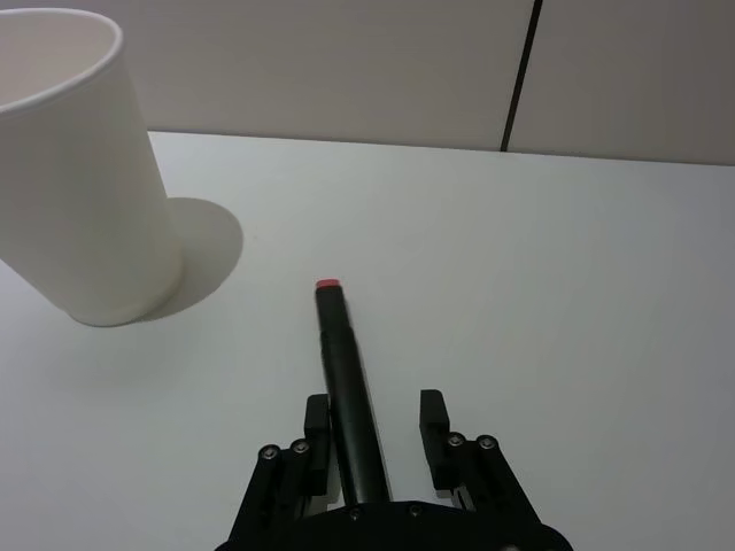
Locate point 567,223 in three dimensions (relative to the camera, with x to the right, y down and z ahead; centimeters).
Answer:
(11.8, -3.1, 26.2)

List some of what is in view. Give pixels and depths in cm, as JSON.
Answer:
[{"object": "red-tipped pen", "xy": [342, 355], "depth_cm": 17.1}]

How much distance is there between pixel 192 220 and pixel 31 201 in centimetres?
11.5

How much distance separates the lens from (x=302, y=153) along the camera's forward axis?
31.6cm

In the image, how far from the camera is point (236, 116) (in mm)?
324

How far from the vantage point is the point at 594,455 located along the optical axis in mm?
183

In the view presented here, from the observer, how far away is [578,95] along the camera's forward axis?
0.275 metres

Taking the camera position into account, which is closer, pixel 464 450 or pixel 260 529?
pixel 260 529

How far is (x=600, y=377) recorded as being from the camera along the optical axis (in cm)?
20.4

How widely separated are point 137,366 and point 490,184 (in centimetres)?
22.6

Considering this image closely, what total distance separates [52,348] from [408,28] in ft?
0.843

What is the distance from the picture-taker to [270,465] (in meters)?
0.143

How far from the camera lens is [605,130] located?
0.289 meters

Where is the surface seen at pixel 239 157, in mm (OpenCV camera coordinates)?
(-88, -83, 315)

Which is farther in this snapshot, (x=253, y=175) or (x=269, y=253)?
(x=253, y=175)

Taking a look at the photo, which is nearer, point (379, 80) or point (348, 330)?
point (348, 330)

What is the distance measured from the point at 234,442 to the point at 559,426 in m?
0.138

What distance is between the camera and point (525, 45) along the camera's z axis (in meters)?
0.258
